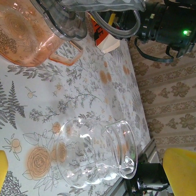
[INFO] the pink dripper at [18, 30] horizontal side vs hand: Left
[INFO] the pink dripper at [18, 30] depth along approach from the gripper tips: 18 cm
